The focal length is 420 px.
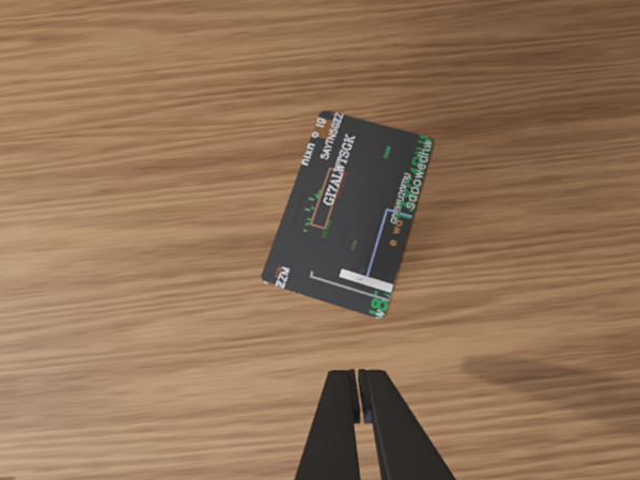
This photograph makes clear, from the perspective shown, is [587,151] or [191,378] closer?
[191,378]

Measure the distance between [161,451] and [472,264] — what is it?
145 millimetres

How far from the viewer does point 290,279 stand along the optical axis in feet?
0.58

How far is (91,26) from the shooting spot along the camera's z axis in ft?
0.72

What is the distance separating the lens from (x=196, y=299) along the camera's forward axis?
17.8 centimetres

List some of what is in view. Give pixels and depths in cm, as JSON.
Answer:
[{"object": "card", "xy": [348, 214], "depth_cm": 18.5}]

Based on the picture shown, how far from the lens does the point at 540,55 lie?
0.673 ft

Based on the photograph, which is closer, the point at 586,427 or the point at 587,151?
the point at 586,427

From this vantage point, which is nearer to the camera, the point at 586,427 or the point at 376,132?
the point at 586,427

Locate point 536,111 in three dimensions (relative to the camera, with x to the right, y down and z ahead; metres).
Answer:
(0.100, -0.059, 0.197)

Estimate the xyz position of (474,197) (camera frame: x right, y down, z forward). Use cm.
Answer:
(6.8, -1.9, 18.6)

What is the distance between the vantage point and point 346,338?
171 millimetres

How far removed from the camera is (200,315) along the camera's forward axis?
176 millimetres

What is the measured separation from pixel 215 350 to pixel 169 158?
90 mm

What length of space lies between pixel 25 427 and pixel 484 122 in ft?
0.76

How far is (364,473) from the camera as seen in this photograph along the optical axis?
0.16m

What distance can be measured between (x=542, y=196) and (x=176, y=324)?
0.544ft

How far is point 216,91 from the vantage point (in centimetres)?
20.6
